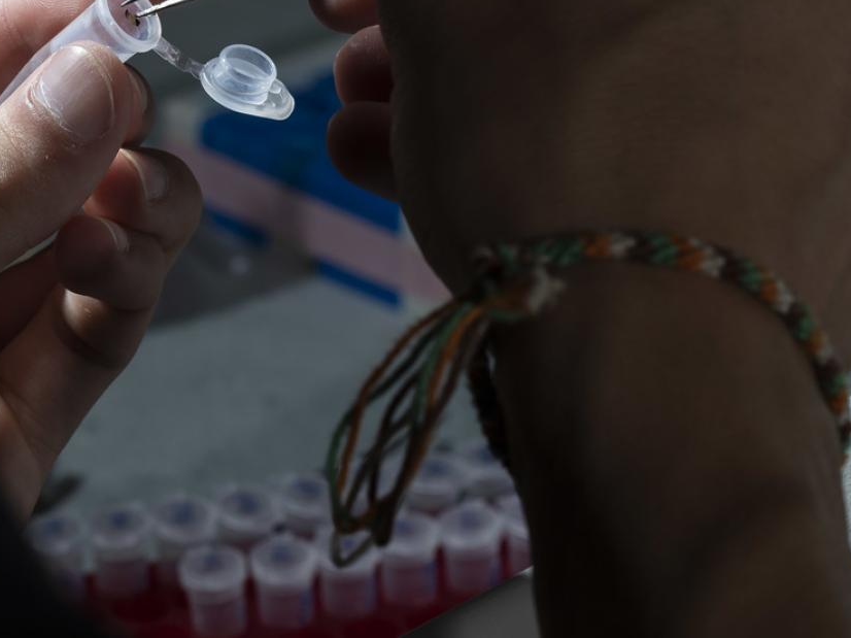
Query: Which is closer to where the photo was taken from, the woven friendship bracelet @ <468, 339> or the plastic test tube @ <97, 32>?
Result: the woven friendship bracelet
